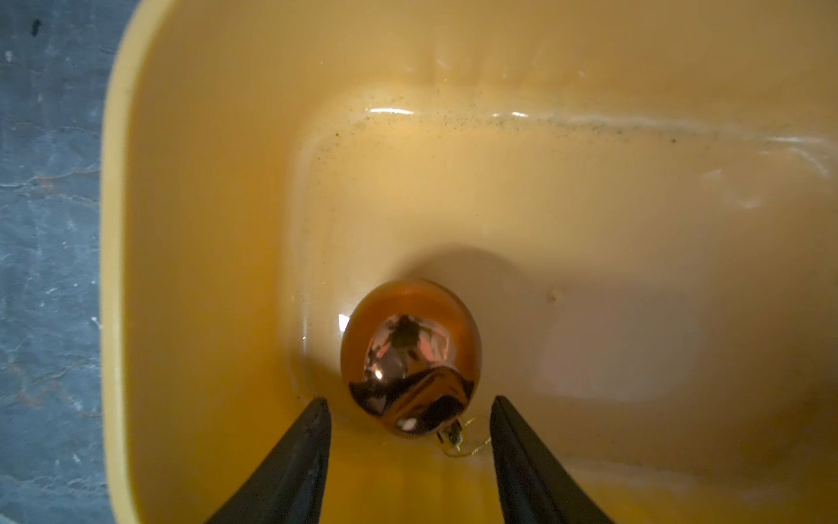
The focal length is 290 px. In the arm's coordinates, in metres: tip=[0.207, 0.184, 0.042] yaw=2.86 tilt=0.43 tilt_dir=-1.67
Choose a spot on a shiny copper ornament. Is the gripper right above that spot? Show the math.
Shiny copper ornament: at (410, 358)
Where the gripper would land: (414, 422)
Gap right in the image ≈ -0.001 m
Gap up in the image ≈ 0.024 m
Image right, in the arm's axes = (cos(yaw), sin(yaw)) = (cos(2.86), sin(2.86)) = (-0.961, 0.278)
Image up, in the arm's axes = (-sin(yaw), cos(yaw)) = (-0.278, -0.961)
Move = gap right × image right + gap up × image up = -0.001 × (-0.961, 0.278) + 0.024 × (-0.278, -0.961) = (-0.006, -0.023) m
Goal = tip + move = (0.207, 0.184) + (-0.006, -0.023) = (0.201, 0.161) m
Length of the move = √((-0.006)² + (-0.023)²) = 0.024 m
Lined up (within 0.02 m)? 0.024 ≥ 0.02, so no
